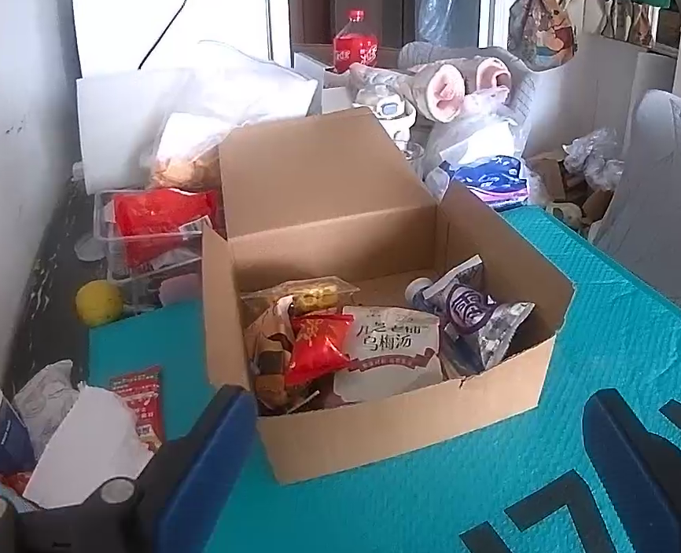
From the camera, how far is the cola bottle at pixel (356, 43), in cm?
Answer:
91.3 cm
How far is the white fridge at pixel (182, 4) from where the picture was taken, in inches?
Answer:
35.8 in
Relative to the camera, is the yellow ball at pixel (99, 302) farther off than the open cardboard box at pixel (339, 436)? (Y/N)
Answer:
Y
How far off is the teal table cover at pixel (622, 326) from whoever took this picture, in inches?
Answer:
17.9 in
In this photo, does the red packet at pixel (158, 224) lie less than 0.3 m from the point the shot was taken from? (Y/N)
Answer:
N
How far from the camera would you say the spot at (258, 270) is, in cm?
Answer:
50.9 cm
